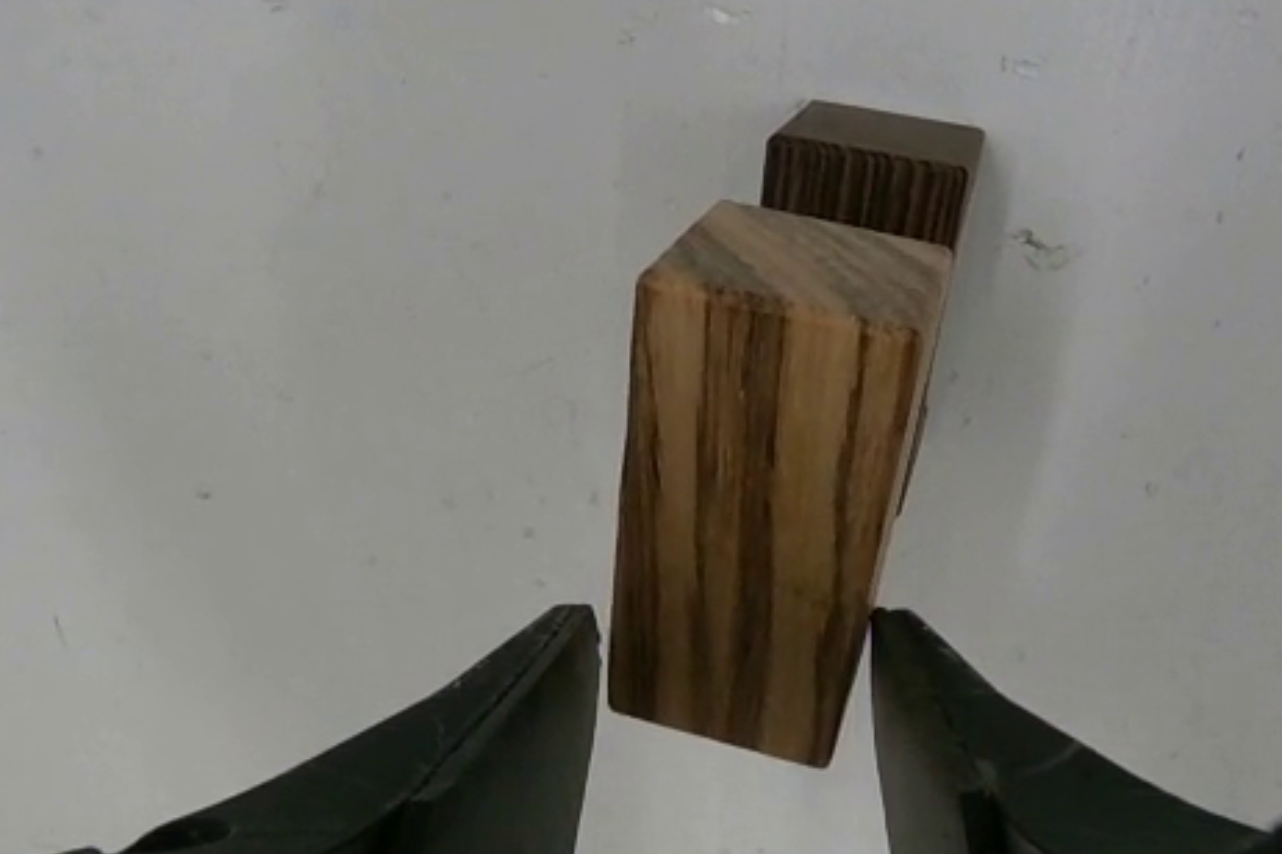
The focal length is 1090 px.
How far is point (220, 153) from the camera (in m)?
0.212
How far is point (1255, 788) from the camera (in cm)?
22.8
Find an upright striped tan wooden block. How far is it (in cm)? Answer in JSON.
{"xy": [764, 481], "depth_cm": 11.7}
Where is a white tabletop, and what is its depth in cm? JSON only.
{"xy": [209, 384], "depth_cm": 24.1}
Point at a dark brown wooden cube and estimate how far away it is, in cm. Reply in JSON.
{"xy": [869, 170], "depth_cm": 15.5}
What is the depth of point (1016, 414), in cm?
19.9
